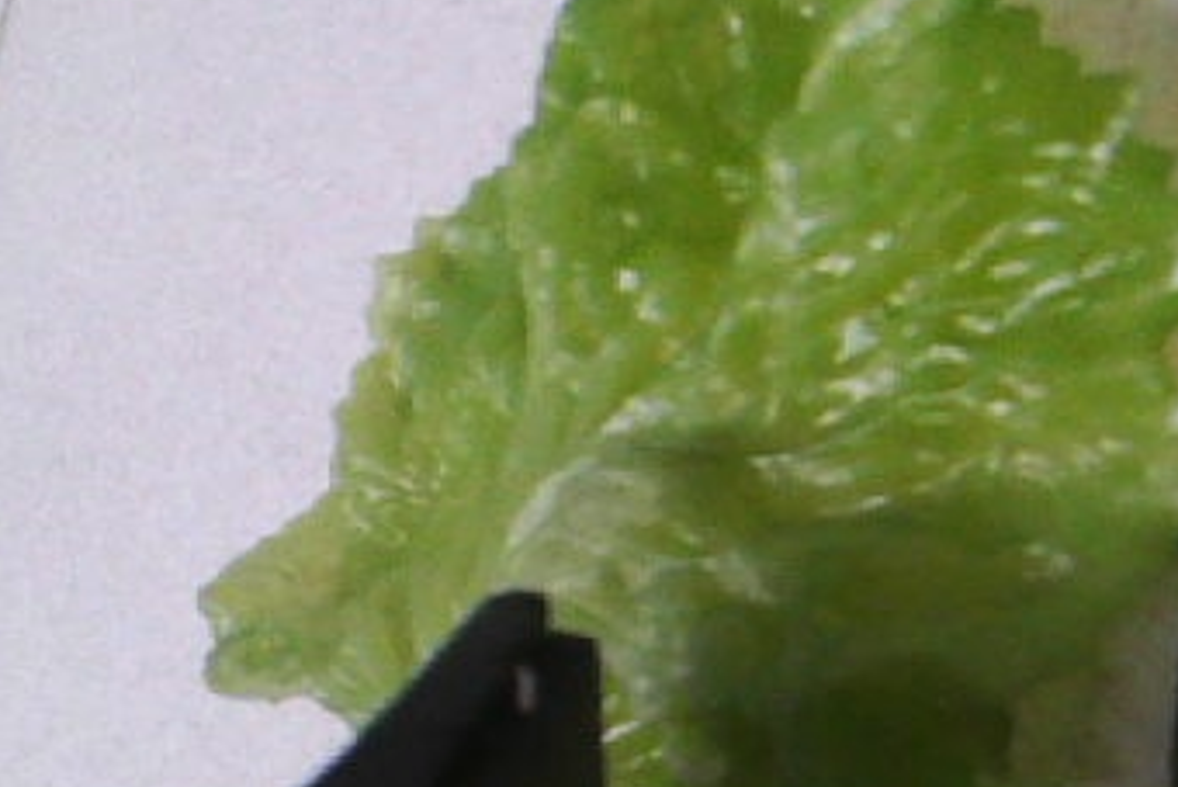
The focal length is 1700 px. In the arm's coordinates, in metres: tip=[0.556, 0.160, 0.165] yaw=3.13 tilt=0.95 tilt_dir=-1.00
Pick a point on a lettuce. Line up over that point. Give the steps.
Lettuce: at (791, 383)
Going straight down, the gripper lands at: (936, 712)
Offset right in the picture ≈ -0.009 m
Offset up in the picture ≈ 0.026 m
Picture right, in the arm's axes = (cos(yaw), sin(yaw)) = (cos(3.13), sin(3.13)) = (-1.000, 0.012)
Picture up, in the arm's axes = (-sin(yaw), cos(yaw)) = (-0.012, -1.000)
Move = offset right · picture right + offset up · picture up = -0.009 · (-1.000, 0.012) + 0.026 · (-0.012, -1.000) = (0.009, -0.026) m
New position = tip + move = (0.556, 0.160) + (0.009, -0.026) = (0.565, 0.134) m
Distance to move = √(0.009² + (-0.026)²) = 0.028 m
Already lined up (within 0.02 m)? 0.028 ≥ 0.02, so no
